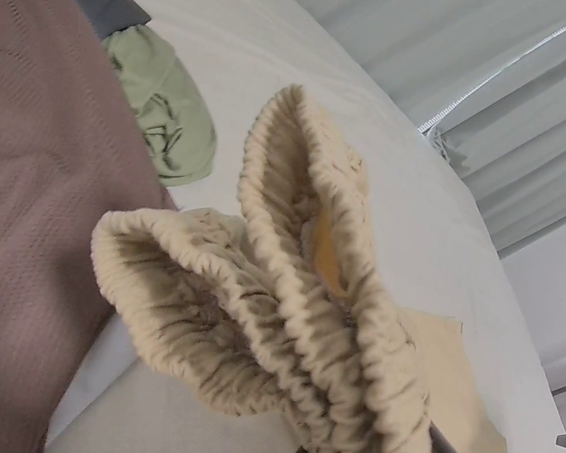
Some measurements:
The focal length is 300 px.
Which is nearer to us in this shot, the point at <461, 42> or the point at <480, 383>?

The point at <480, 383>.

Which is nearer to us in this shot, the point at <447, 351> or the point at <209, 196>?

The point at <209, 196>.

Which is nearer to us in this shot, the point at <208, 33> or the point at <473, 149>?

The point at <208, 33>.

Would you say the point at <449, 264> lies more than 880 mm from where the camera is?

No.

I'd like to know the distance between the point at <449, 264> and the point at <480, 383>.

258 mm.

